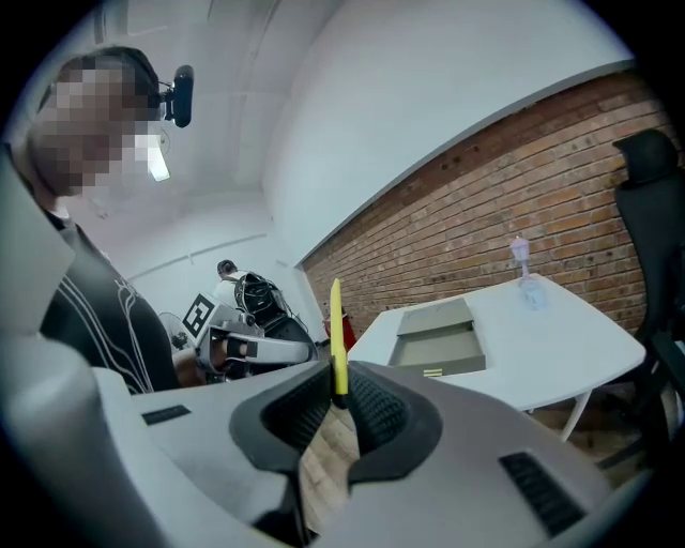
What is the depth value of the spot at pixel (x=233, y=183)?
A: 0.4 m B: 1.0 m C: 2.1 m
C
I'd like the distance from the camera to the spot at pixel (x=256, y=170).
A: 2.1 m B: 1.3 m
A
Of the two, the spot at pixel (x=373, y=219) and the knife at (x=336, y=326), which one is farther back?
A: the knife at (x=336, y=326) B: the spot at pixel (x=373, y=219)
B
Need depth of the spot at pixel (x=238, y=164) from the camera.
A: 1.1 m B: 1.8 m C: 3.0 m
B
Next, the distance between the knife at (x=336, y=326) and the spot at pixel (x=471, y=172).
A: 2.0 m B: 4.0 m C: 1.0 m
C
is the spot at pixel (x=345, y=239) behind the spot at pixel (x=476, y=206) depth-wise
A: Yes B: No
A
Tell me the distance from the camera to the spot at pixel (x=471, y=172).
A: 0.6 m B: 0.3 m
A
